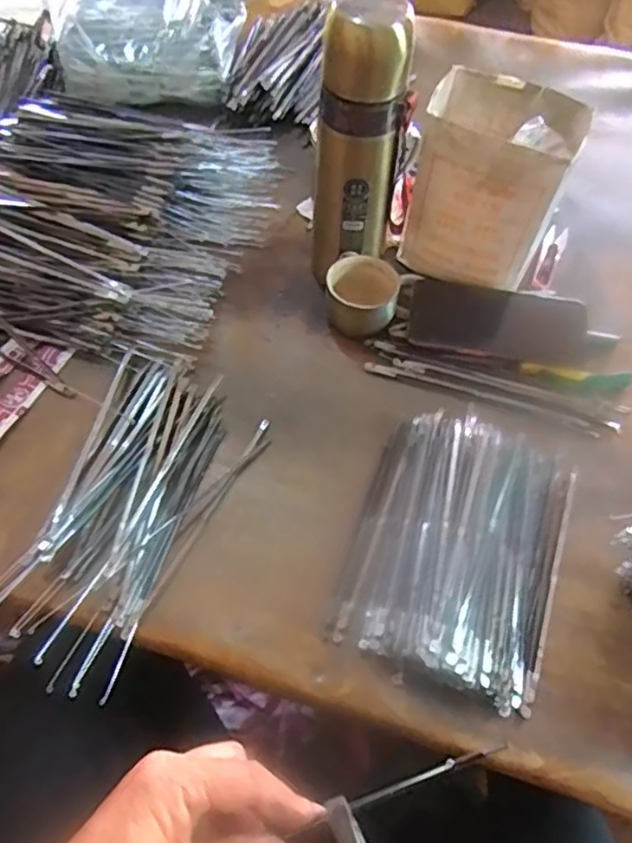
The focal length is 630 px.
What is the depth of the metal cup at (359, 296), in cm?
56.1
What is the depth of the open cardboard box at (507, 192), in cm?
55.3
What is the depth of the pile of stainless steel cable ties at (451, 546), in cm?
44.2
